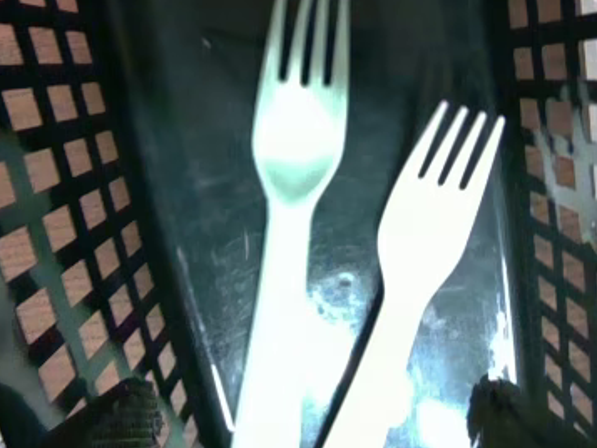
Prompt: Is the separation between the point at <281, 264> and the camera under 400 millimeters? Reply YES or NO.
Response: YES

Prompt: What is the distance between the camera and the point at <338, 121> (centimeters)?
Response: 15.3

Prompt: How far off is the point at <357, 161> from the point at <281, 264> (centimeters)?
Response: 3.9

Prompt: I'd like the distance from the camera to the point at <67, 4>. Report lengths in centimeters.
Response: 13.1

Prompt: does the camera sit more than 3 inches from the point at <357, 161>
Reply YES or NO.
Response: YES

